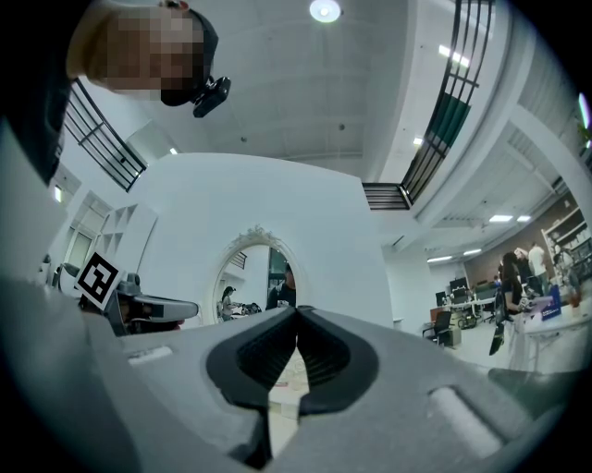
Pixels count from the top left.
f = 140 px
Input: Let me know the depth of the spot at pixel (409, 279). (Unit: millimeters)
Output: 3095 millimeters
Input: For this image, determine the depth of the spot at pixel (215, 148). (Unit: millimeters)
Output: 4263 millimeters
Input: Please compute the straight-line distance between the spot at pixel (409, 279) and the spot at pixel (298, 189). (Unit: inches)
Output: 158.0 inches
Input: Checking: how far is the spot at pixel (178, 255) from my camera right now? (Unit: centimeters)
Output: 81.8 centimeters
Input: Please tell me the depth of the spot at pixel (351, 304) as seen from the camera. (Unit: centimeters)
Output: 58.5 centimeters
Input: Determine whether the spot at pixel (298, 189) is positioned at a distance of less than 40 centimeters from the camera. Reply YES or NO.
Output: NO
